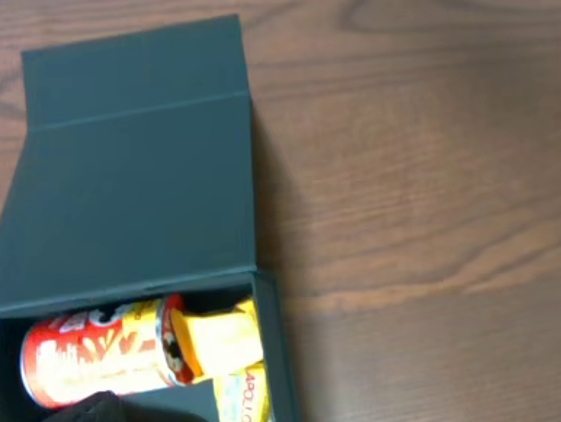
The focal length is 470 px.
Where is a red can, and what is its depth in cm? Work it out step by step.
Position in the image: (103, 349)
Edge pixels: (21, 368), (174, 340)
Size in pixels = √((174 - 21)² + (368 - 340)²) = 156 px
Actual size ≈ 10.5 cm
Depth = focal length · actual size / size in pixels = 470 · 10.5 / 156 = 31.6 cm
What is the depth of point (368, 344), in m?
0.39
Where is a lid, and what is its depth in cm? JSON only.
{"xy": [125, 220], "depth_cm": 34.9}
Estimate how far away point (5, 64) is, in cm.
42.7
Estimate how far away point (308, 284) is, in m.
0.40
